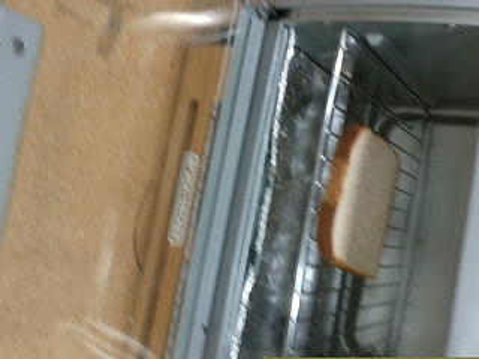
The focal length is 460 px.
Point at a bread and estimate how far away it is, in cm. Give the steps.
Position in the image: (355, 213)
Endpoints: (343, 270), (372, 130)
Span in the image = √((372 - 343)² + (270 - 130)²) = 143 px
True span ≈ 10.2 cm
Depth = focal length × true span / span in the image = 460 × 10.2 / 143 = 32.8 cm
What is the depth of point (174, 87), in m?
0.370
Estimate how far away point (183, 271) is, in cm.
31.3
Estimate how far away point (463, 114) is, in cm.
46.7
